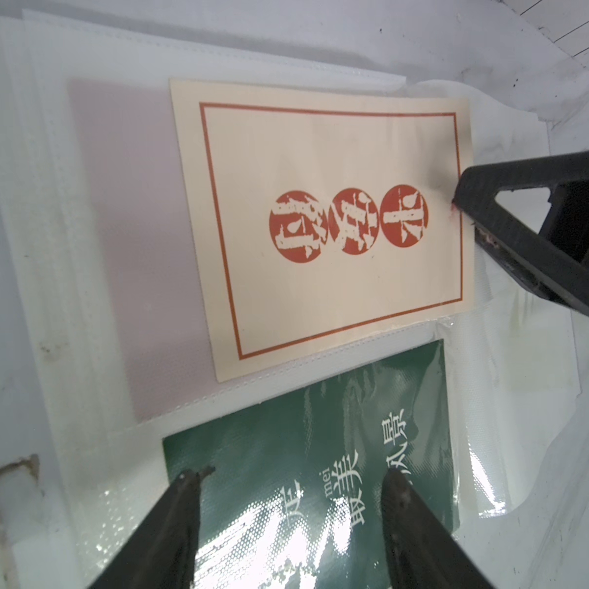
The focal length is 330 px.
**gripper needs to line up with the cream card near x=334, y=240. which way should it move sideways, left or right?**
Right.

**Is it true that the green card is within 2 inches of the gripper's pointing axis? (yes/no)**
Yes.

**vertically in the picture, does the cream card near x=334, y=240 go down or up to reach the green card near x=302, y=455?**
Down.

